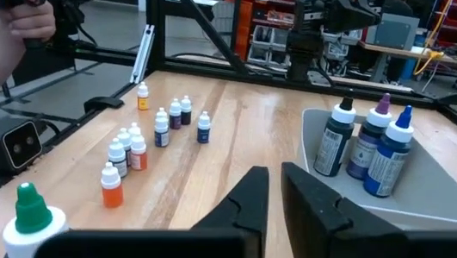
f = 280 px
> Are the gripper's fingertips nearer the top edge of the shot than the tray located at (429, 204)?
yes
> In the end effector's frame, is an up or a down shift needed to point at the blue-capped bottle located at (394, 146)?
down
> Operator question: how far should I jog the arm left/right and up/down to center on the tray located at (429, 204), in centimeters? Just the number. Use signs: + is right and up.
[18, -12]
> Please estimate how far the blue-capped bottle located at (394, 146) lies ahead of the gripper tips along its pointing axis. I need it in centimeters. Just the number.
20
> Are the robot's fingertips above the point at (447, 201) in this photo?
yes
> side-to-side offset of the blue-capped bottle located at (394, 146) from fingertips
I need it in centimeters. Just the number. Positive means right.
16
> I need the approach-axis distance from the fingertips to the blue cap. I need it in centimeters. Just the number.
20
